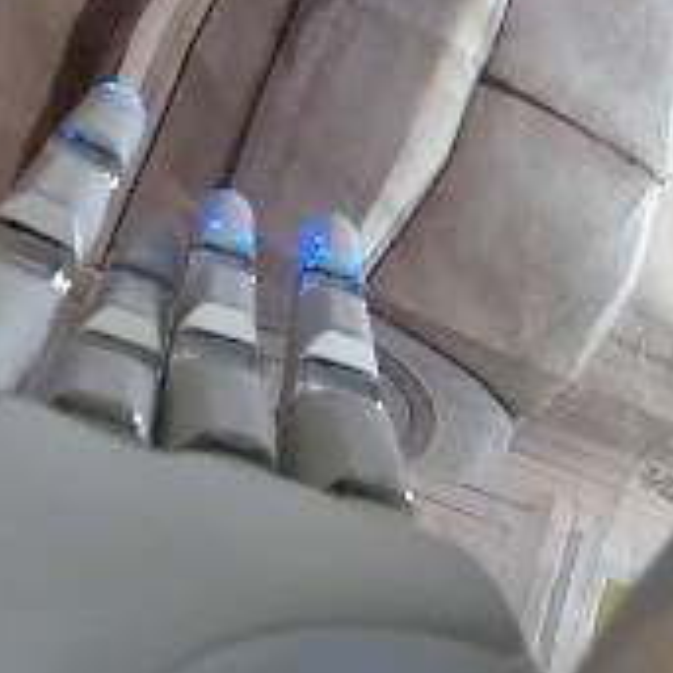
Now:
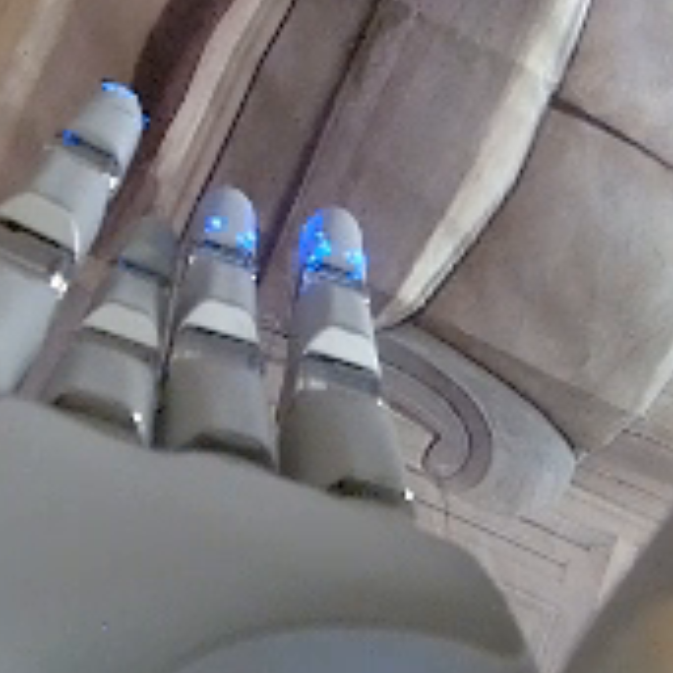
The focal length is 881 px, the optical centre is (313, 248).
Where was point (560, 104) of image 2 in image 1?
[489, 80]
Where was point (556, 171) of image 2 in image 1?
[486, 147]
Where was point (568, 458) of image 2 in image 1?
[507, 425]
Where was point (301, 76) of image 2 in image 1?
[231, 60]
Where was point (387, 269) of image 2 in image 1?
hidden
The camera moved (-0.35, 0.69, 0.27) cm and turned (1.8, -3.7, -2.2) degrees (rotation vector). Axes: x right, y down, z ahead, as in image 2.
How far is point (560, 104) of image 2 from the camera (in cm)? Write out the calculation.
Same point in image 1: (489, 80)
Lens distortion: small, but non-square pixels can throw off triangulation
Depth ≈ 53.3 cm
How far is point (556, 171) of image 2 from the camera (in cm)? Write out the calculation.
Same point in image 1: (486, 147)
Lens distortion: small, but non-square pixels can throw off triangulation
Depth ≈ 53.2 cm
